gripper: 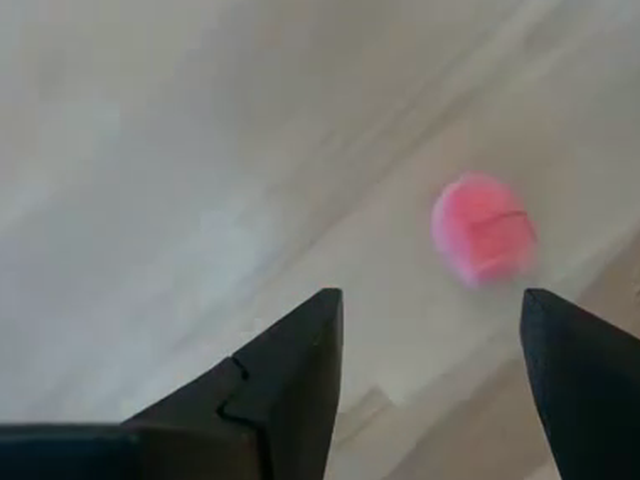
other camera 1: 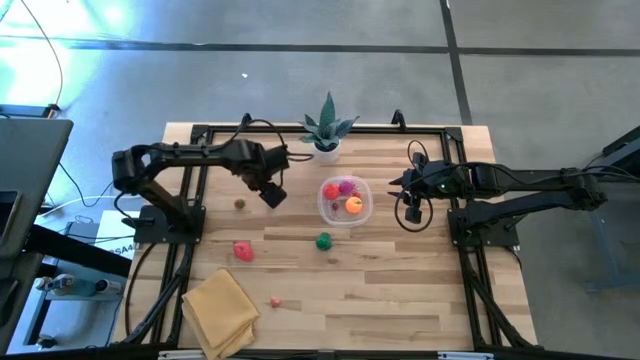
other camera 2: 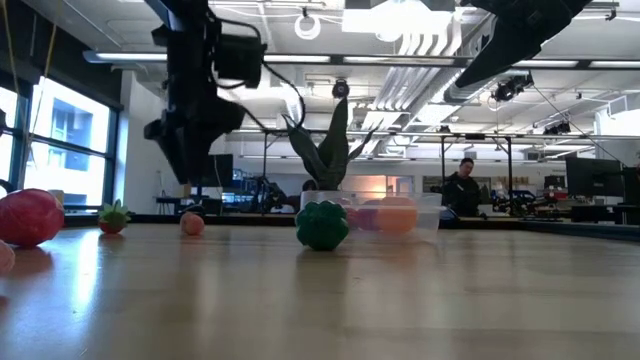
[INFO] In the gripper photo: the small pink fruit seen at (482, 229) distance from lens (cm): 18.4
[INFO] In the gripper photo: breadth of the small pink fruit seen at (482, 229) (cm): 3.2
